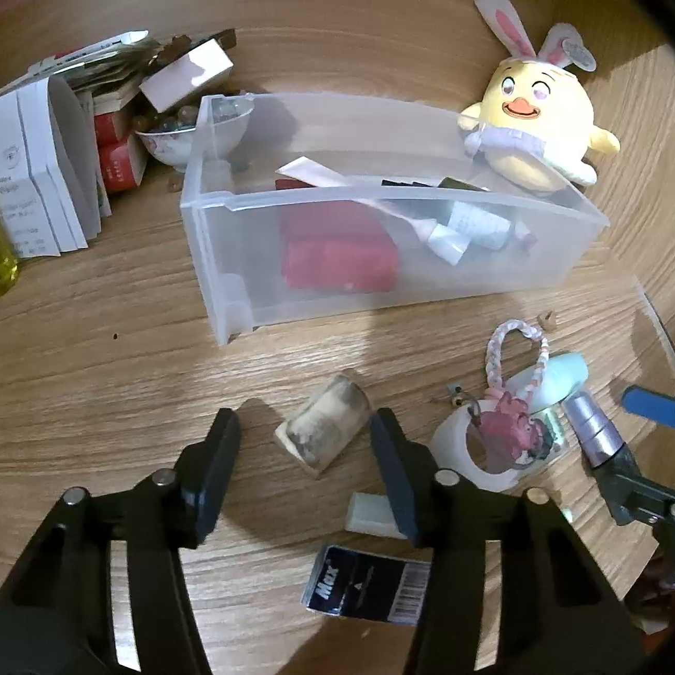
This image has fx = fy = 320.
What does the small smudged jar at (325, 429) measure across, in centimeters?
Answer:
I'd put it at 2.5 cm.
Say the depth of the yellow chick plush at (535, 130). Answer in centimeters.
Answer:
I'd say 21.8 cm.
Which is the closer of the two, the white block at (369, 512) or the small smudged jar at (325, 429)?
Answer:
the white block
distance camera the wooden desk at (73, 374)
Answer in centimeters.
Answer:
Looks like 13.4 cm.
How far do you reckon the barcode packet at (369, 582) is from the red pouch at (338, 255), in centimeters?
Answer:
roughly 12.6 cm
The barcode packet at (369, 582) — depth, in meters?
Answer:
The camera is 0.086 m from the barcode packet at (369, 582).
